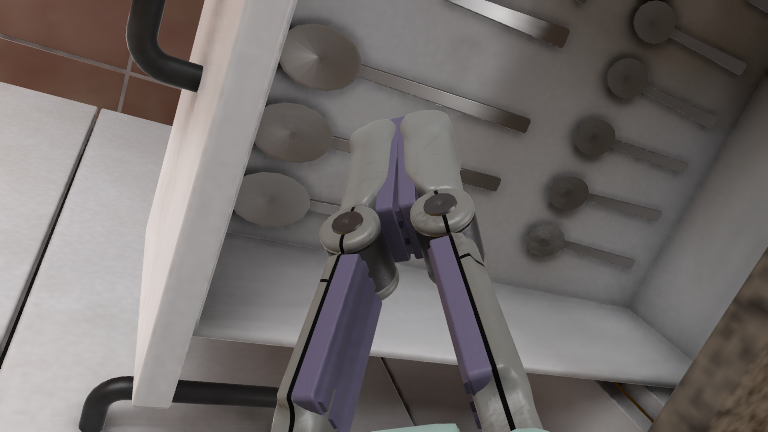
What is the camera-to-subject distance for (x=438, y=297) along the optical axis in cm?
40.4

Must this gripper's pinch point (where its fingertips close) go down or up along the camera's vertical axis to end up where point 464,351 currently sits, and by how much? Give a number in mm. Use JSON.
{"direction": "down", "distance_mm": 27}

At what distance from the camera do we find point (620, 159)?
45.7 cm

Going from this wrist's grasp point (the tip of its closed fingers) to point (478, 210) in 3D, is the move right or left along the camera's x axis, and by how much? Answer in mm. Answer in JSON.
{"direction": "right", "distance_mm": 67}

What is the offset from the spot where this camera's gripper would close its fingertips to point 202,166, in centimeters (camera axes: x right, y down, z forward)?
(-7.1, -1.0, 7.7)

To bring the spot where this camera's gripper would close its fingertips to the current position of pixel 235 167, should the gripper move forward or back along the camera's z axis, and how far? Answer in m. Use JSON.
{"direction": "forward", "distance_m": 0.081}

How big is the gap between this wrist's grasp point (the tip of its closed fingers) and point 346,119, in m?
0.246

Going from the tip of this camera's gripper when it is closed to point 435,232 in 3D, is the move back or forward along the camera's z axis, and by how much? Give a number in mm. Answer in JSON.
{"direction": "back", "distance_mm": 29}

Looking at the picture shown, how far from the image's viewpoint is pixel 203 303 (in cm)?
27.0

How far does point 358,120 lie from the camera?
37.1cm

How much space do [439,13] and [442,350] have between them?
0.208m

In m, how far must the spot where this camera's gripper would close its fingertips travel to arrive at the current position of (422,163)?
0.013

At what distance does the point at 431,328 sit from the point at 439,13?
7.80 inches

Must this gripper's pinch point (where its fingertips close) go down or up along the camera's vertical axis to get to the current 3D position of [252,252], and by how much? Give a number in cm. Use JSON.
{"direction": "down", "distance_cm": 3.2}

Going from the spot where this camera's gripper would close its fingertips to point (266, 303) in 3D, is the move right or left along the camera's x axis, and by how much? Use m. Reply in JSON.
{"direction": "left", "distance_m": 0.070}

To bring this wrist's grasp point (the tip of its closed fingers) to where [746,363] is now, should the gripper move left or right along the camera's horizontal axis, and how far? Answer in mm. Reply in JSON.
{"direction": "right", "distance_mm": 198}

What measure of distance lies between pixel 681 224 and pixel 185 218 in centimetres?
45.0

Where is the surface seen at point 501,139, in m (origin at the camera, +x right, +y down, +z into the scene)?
(0.085, -0.056, 0.412)

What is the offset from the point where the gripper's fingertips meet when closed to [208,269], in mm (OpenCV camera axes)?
(-74, 30, 96)

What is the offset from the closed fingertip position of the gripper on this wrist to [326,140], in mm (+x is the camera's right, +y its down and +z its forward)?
(-42, -40, 233)
